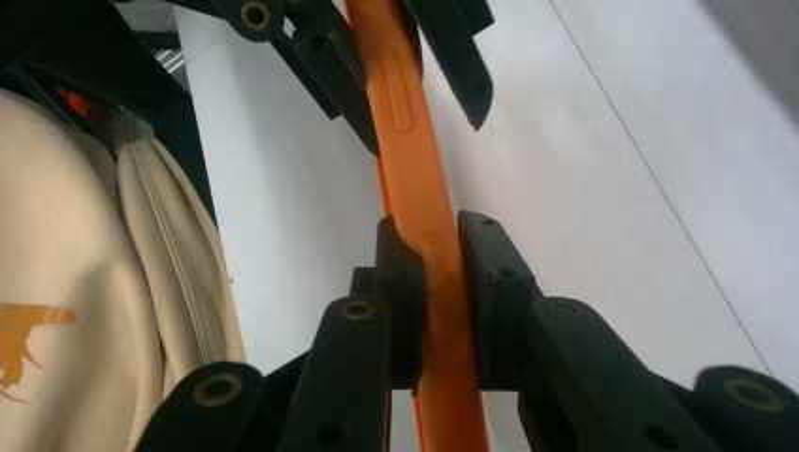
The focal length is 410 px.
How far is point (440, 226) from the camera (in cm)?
8.0
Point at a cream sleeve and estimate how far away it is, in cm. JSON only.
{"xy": [76, 283], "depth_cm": 25.9}
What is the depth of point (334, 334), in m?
0.062
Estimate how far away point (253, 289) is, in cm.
21.4
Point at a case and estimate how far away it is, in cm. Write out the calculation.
Location: (423, 189)
Edge pixels: (395, 229), (455, 219)
Span in pixels = √((455 - 395)² + (229 - 219)²) = 61 px
True span ≈ 1.2 cm
Depth = focal length × true span / span in pixels = 410 × 1.2 / 61 = 8.1 cm
